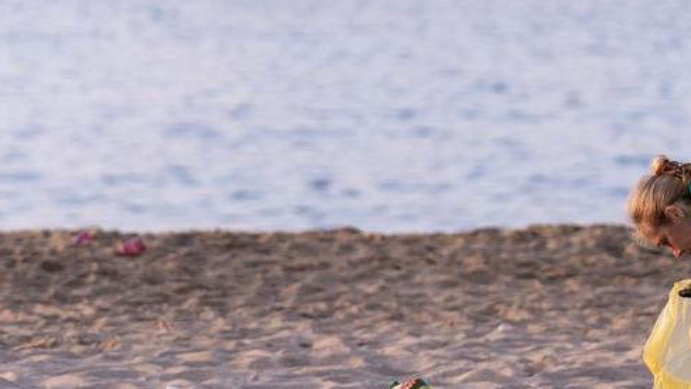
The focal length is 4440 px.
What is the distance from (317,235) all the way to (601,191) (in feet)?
22.6

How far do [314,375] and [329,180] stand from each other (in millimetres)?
15126

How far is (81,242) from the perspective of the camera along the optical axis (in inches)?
892

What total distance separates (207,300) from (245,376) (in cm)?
339

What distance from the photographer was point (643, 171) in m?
32.7

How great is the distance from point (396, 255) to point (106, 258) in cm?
148

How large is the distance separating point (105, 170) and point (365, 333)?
48.1ft

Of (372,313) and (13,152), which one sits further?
(13,152)

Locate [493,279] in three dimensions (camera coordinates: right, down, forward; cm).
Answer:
(71, 41, 2128)

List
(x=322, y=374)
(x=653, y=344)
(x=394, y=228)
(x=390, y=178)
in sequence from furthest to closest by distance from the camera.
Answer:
1. (x=390, y=178)
2. (x=394, y=228)
3. (x=322, y=374)
4. (x=653, y=344)

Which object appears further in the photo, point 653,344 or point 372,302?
point 372,302

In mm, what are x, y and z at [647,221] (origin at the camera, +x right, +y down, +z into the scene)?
(792, 70, 11628)

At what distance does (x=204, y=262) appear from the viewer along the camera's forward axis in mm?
21820

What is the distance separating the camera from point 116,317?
759 inches

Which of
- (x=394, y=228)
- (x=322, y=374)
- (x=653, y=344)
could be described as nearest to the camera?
(x=653, y=344)

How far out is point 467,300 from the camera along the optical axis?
20187 mm

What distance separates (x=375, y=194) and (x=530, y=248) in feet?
24.0

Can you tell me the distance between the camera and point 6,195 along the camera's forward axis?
30.2 metres

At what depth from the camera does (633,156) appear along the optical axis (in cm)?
3420

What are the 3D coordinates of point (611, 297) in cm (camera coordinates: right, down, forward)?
(122, 47, 2043)

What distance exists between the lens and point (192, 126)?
38.5 m

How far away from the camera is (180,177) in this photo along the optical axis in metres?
32.1
